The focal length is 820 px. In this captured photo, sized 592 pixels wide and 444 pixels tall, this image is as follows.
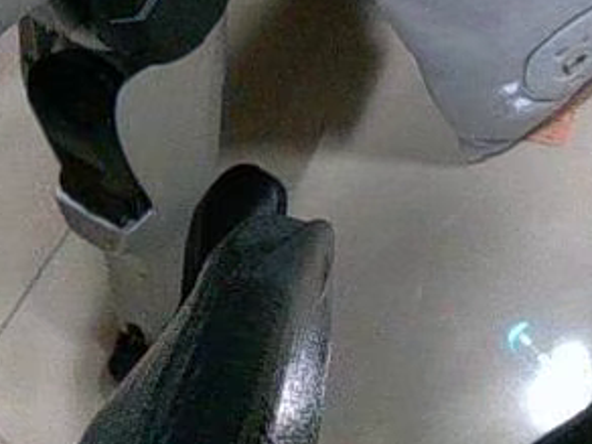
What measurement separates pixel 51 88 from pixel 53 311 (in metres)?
0.32

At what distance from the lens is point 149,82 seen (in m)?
0.41

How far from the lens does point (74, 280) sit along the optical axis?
0.71 m

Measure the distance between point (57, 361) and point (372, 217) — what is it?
0.922 ft

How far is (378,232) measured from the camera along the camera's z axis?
60.6cm

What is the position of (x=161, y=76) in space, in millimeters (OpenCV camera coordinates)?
(-64, -71, 413)

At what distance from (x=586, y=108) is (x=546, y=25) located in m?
0.11

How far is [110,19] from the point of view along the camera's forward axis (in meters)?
0.36

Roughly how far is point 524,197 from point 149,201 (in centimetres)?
25.5

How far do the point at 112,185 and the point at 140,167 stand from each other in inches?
0.93

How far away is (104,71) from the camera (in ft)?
1.34

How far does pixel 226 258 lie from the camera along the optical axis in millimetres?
81

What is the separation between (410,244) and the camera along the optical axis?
0.59 meters

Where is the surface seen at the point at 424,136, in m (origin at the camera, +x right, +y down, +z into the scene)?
(0.095, -0.062, 0.601)

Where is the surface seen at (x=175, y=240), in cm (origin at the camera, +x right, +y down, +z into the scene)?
(-7.3, 1.1, 53.4)

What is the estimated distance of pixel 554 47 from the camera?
48.1 cm

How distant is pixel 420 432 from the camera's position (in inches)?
22.42
